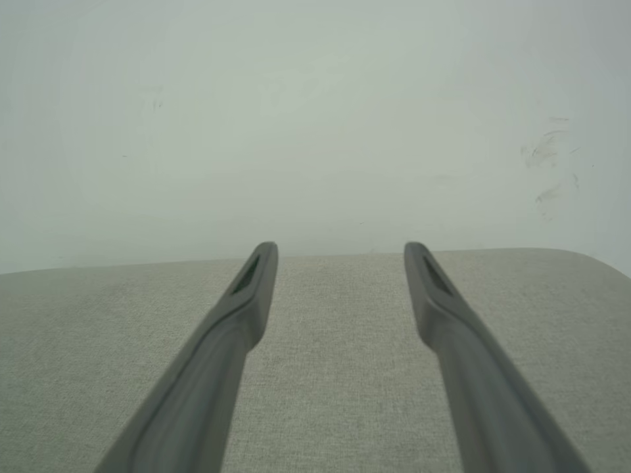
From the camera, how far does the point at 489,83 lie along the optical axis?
53.3 cm

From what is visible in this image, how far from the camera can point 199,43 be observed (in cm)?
58.1

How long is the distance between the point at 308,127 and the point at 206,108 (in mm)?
202

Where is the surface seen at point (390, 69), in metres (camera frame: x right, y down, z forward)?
(0.132, -0.294, 0.549)

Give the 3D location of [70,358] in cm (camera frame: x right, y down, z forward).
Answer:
(-25.0, 12.5, 33.5)

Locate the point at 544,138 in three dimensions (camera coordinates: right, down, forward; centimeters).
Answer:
(42.1, -18.0, 55.2)

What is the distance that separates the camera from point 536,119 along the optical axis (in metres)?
0.542

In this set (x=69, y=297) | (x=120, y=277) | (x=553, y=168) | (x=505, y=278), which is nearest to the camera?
(x=505, y=278)

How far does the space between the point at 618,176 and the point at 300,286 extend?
63.7 centimetres

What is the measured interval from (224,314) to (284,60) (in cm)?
59.3

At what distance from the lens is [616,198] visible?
57.0 centimetres

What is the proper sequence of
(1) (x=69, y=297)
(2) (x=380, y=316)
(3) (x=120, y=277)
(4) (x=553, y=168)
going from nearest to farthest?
(2) (x=380, y=316), (1) (x=69, y=297), (3) (x=120, y=277), (4) (x=553, y=168)

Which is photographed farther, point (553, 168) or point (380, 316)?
point (553, 168)

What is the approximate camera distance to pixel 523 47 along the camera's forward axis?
1.649 ft

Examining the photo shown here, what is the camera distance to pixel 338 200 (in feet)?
2.151

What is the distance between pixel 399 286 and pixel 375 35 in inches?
16.94

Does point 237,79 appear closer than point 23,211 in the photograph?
Yes

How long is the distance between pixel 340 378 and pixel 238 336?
218 millimetres

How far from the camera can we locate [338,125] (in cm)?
59.9

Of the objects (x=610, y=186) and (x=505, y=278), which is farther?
(x=610, y=186)

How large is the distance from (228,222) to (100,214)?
12.06 inches

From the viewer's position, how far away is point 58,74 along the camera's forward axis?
64.0 centimetres

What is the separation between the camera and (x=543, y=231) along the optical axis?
618mm
